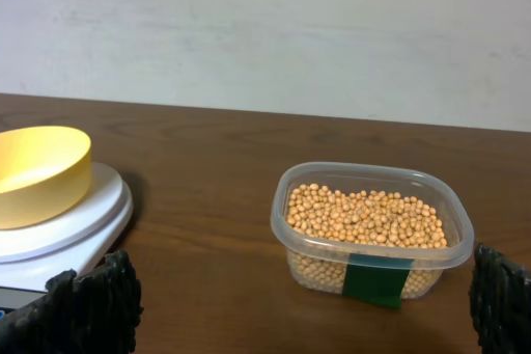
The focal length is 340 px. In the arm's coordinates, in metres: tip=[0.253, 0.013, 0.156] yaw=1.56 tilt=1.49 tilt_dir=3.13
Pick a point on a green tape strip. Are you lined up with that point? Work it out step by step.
Green tape strip: pixel (374, 282)
Going straight down, the gripper lands: below the image
Offset right in the image ~ 0.065 m
Offset up in the image ~ 0.123 m
Image right, in the arm's axes = (cos(yaw), sin(yaw)) = (cos(1.56), sin(1.56)) = (0.011, 1.000)
Image up, in the arm's axes = (-sin(yaw), cos(yaw)) = (-1.000, 0.011)
Move = offset right * image right + offset up * image up = 0.065 * (0.011, 1.000) + 0.123 * (-1.000, 0.011) = (-0.122, 0.066) m
Goal = tip + move = (0.253, 0.013) + (-0.122, 0.066) = (0.131, 0.079) m
Distance to move = sqrt((-0.122)**2 + 0.066**2) = 0.139 m
Lined up (within 0.02 m)? 0.139 >= 0.02, so no
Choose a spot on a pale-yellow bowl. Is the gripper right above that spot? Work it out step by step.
Pale-yellow bowl: pixel (30, 170)
Going straight down, the gripper lands: below the image
Offset right in the image ~ -0.273 m
Offset up in the image ~ 0.229 m
Image right, in the arm's axes = (cos(yaw), sin(yaw)) = (cos(1.56), sin(1.56)) = (0.011, 1.000)
Image up, in the arm's axes = (-sin(yaw), cos(yaw)) = (-1.000, 0.011)
Move = offset right * image right + offset up * image up = -0.273 * (0.011, 1.000) + 0.229 * (-1.000, 0.011) = (-0.232, -0.270) m
Goal = tip + move = (0.253, 0.013) + (-0.232, -0.270) = (0.021, -0.257) m
Distance to move = sqrt((-0.232)**2 + (-0.270)**2) = 0.356 m
Lined up (within 0.02 m)? 0.356 >= 0.02, so no
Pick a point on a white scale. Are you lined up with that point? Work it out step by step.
White scale: pixel (22, 255)
Going straight down, the gripper lands: below the image
Offset right in the image ~ -0.220 m
Offset up in the image ~ 0.133 m
Image right, in the arm's axes = (cos(yaw), sin(yaw)) = (cos(1.56), sin(1.56)) = (0.011, 1.000)
Image up, in the arm's axes = (-sin(yaw), cos(yaw)) = (-1.000, 0.011)
Move = offset right * image right + offset up * image up = -0.220 * (0.011, 1.000) + 0.133 * (-1.000, 0.011) = (-0.135, -0.219) m
Goal = tip + move = (0.253, 0.013) + (-0.135, -0.219) = (0.118, -0.206) m
Distance to move = sqrt((-0.135)**2 + (-0.219)**2) = 0.257 m
Lined up (within 0.02 m)? 0.257 >= 0.02, so no
